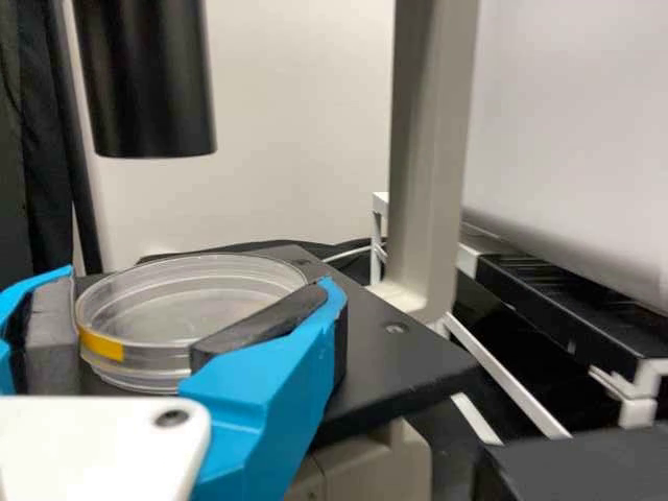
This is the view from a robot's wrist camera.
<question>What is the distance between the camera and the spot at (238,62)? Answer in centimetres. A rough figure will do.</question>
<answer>85 cm</answer>
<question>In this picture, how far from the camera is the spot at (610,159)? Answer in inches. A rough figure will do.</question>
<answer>10 in</answer>
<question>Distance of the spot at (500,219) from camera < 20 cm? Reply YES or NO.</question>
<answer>NO</answer>
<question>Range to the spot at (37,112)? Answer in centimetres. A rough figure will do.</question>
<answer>75 cm</answer>
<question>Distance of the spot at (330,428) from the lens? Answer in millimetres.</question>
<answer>148 mm</answer>
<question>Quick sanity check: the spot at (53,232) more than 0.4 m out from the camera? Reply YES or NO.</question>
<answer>YES</answer>
